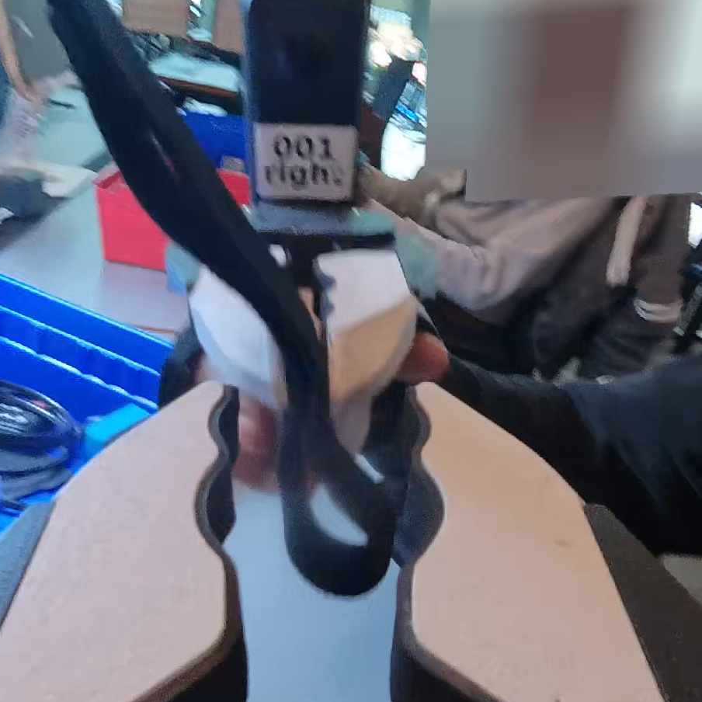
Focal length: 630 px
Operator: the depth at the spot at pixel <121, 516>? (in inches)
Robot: Estimated at 3.4 inches.
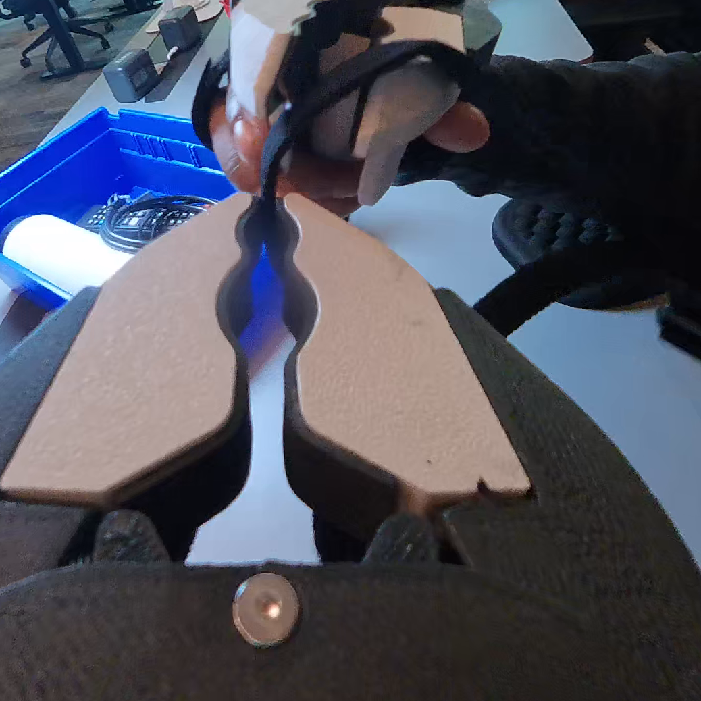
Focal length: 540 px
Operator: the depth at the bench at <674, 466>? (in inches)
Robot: Estimated at 13.2 inches.
